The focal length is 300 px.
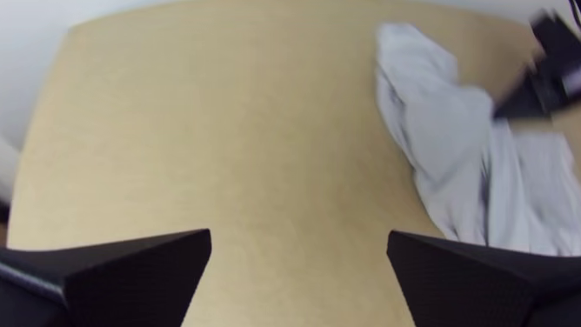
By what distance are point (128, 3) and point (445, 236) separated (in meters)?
0.620

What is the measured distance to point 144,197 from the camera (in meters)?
0.289

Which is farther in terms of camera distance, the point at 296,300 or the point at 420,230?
the point at 420,230

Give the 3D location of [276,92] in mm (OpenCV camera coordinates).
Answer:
(-18, -90, 373)

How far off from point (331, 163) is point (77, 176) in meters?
0.299

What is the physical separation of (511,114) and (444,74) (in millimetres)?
120

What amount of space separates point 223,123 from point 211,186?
0.081 m

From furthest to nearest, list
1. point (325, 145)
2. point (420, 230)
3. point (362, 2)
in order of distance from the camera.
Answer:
point (362, 2), point (325, 145), point (420, 230)

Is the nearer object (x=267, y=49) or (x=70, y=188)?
(x=70, y=188)

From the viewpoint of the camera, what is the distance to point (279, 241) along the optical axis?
28.2cm

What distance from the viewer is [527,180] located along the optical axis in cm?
34.7

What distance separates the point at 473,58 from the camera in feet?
1.564

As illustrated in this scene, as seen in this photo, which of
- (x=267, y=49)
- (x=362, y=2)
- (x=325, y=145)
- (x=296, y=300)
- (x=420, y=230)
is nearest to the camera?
(x=296, y=300)

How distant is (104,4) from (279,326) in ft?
1.900

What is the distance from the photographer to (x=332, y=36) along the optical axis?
0.444 m

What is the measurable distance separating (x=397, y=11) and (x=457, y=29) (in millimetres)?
148

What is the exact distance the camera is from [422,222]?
30.4cm

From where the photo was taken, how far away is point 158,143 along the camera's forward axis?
32.1cm

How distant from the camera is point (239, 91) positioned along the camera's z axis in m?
0.368

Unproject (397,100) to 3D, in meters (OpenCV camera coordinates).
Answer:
(0.134, -0.080, 0.358)

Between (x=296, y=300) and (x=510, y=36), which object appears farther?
(x=510, y=36)

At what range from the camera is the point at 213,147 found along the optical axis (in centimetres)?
32.6

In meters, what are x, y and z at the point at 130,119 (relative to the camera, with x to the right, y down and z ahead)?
(-0.198, -0.054, 0.334)
